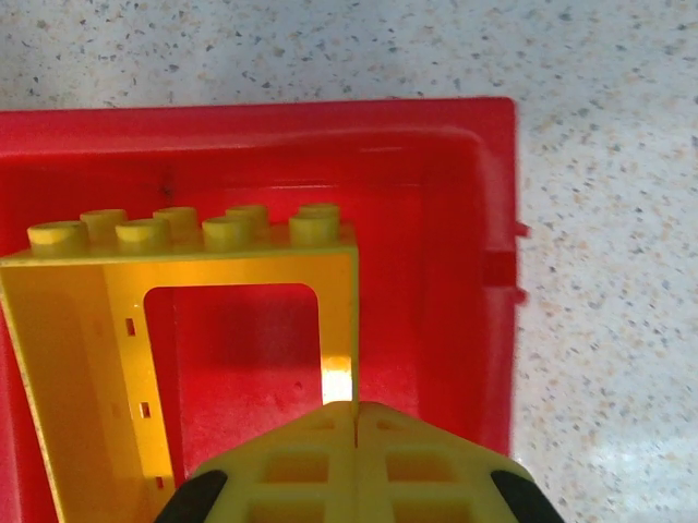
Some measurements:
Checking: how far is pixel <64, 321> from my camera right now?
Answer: Maybe 0.086 meters.
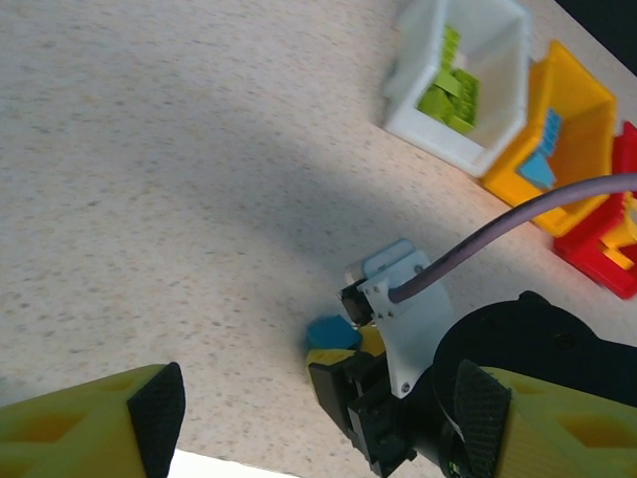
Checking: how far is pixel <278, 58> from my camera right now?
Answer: Maybe 0.371 meters.
